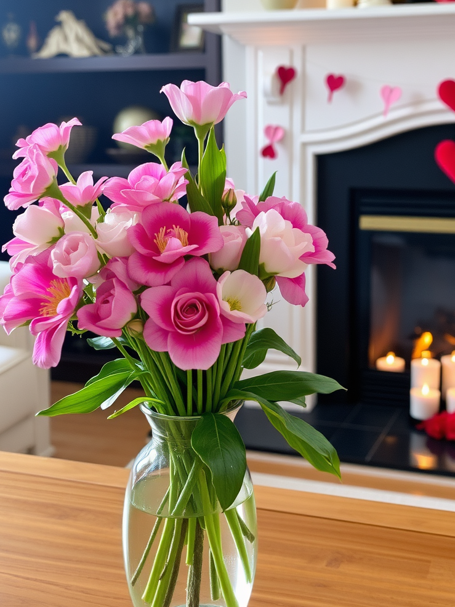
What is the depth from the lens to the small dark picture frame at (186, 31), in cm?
314.6
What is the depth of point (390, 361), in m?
2.79
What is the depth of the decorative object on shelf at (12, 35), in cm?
330.3
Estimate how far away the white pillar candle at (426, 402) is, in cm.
259.2
